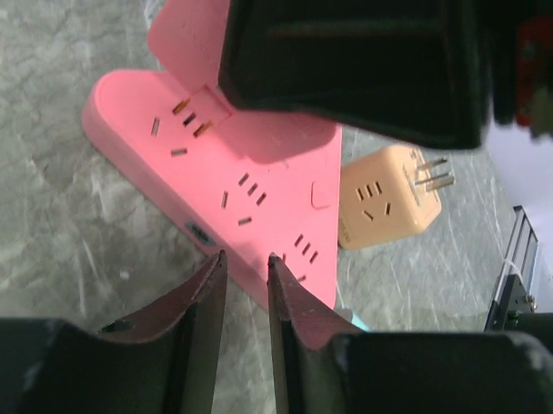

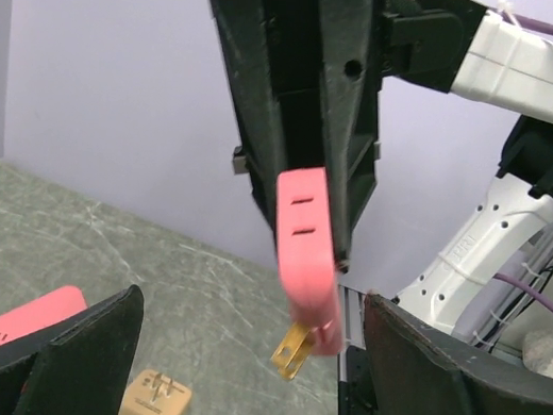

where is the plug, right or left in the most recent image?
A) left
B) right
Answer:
A
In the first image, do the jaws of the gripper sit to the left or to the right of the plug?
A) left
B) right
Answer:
A
